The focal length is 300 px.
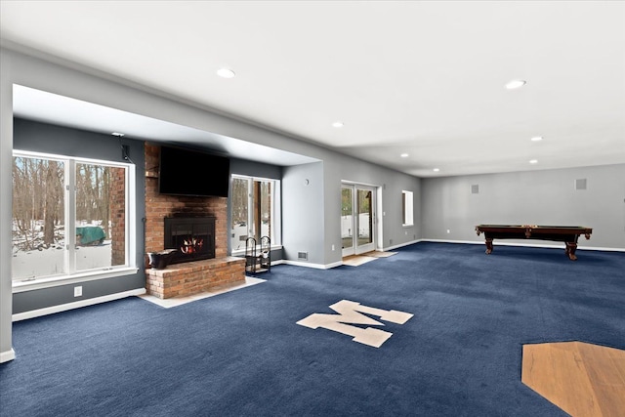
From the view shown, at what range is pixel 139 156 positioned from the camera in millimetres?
4500

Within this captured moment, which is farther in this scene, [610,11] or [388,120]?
[388,120]

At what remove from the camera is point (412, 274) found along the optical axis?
18.7ft

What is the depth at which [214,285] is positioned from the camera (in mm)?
4844

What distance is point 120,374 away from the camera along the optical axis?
228 cm

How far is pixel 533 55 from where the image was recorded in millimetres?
2598

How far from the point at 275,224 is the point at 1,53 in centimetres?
515

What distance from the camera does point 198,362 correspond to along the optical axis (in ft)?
8.02

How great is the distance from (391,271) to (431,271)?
2.60 ft

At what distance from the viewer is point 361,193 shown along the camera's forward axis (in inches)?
332

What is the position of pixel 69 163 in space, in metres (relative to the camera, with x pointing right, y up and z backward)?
(-3.16, 0.58, -3.92)

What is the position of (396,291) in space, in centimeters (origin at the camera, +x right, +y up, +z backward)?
(128, -125, -455)

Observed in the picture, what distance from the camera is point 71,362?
8.05ft

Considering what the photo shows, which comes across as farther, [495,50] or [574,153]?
[574,153]

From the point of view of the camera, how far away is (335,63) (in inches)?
109

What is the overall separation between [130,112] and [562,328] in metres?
5.05

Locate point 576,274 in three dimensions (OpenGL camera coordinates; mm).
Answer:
(4884, -1228, -5566)

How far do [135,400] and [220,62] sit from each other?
8.90 feet

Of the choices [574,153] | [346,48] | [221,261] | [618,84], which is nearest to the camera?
[346,48]

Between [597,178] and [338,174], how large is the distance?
803 centimetres

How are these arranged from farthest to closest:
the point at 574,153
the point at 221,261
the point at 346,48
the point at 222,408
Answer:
the point at 574,153 > the point at 221,261 > the point at 346,48 > the point at 222,408

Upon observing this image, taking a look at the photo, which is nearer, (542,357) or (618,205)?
(542,357)

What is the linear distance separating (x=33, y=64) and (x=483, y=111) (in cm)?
496
